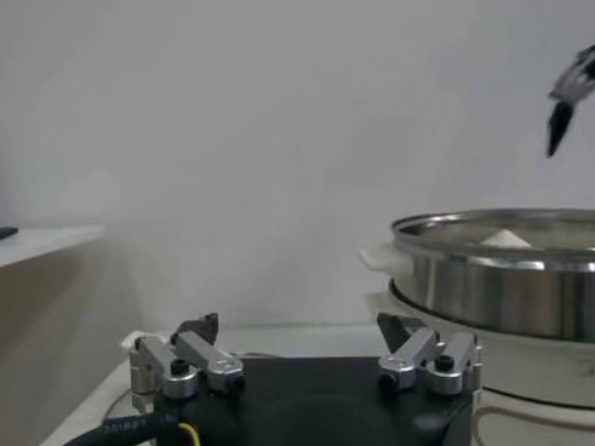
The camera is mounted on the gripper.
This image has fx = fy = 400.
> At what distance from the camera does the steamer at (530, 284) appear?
Depth: 12.4 in.
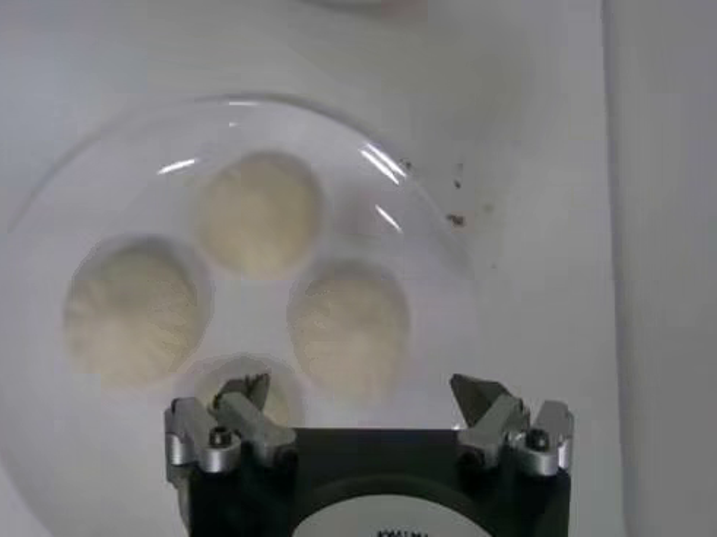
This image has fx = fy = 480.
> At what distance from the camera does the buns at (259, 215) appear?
Depth: 13.0 in.
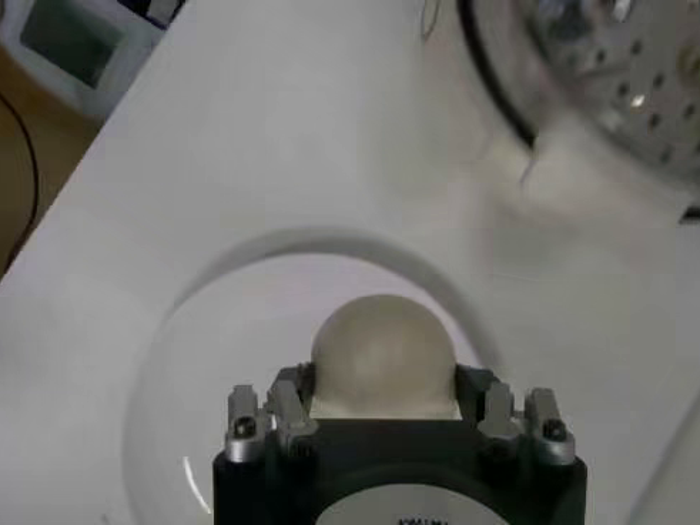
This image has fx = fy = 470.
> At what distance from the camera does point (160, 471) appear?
Depth: 15.8 in.
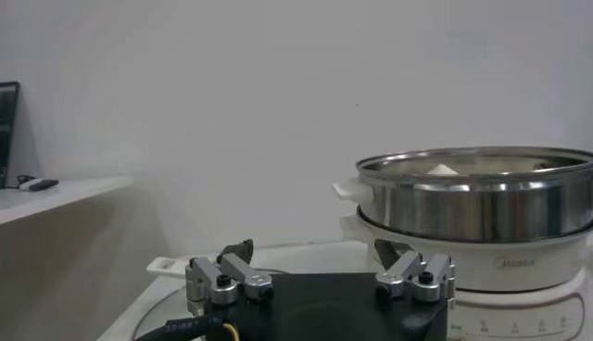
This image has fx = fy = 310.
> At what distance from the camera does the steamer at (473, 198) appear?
Depth: 12.0 in.
